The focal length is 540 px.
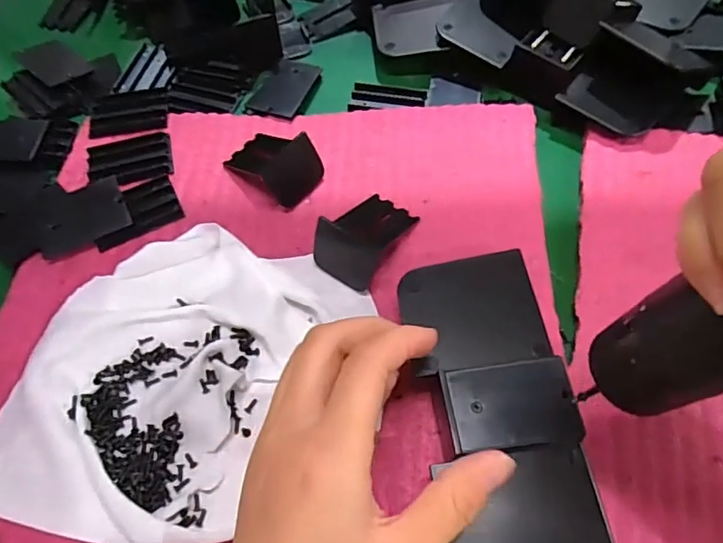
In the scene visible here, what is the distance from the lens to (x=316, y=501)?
186 mm

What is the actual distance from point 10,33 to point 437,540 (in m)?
0.473

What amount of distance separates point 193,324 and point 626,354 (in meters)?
0.215

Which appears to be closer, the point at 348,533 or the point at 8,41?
the point at 348,533

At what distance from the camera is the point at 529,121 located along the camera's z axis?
1.142 feet

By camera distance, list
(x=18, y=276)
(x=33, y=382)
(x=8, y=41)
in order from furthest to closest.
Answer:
(x=8, y=41) → (x=18, y=276) → (x=33, y=382)

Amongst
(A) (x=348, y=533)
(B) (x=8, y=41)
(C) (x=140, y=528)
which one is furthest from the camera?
(B) (x=8, y=41)

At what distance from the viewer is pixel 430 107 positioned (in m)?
0.363

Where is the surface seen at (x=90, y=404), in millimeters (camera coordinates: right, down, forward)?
(-137, 68, 276)

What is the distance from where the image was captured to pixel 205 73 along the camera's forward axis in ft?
1.324

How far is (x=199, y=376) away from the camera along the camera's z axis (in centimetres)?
28.4

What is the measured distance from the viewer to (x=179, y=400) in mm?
282

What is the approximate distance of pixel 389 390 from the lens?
282 mm

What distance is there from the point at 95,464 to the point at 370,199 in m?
0.204

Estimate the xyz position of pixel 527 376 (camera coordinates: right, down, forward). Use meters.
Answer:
(0.078, 0.050, 0.256)

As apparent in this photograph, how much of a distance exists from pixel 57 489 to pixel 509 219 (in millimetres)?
276

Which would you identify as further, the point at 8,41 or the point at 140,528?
the point at 8,41

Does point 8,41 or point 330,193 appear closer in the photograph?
point 330,193

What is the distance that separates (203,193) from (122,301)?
0.085m

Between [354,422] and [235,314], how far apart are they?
0.383ft

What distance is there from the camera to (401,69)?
15.54 inches

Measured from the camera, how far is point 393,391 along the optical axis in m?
0.280

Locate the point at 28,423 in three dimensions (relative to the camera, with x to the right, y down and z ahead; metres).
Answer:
(-0.168, 0.077, 0.275)
